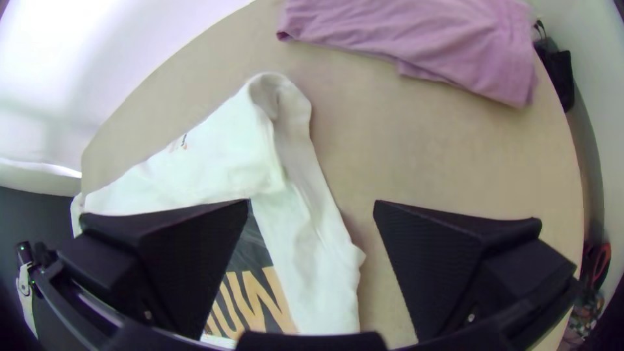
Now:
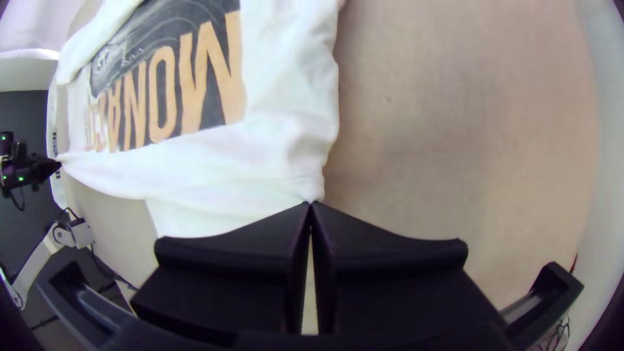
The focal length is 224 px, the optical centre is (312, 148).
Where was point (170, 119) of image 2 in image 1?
[239, 328]
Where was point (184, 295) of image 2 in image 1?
on the gripper
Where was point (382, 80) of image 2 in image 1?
[389, 310]
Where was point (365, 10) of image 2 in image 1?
[375, 267]
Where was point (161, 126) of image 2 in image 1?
[233, 330]
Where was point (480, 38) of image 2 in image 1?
hidden
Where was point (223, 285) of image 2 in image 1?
out of view
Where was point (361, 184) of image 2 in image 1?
out of view
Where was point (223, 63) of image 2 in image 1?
[275, 301]
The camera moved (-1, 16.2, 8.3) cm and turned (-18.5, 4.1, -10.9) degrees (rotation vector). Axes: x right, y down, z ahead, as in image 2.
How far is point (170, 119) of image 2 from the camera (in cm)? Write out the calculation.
Same point in image 1: (239, 328)
Lens distortion: too large to triangulate
Depth ~ 18.7 cm
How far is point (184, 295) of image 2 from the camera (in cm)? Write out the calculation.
Same point in image 1: it moves with the camera, so can't triangulate
Depth ~ 3.0 cm
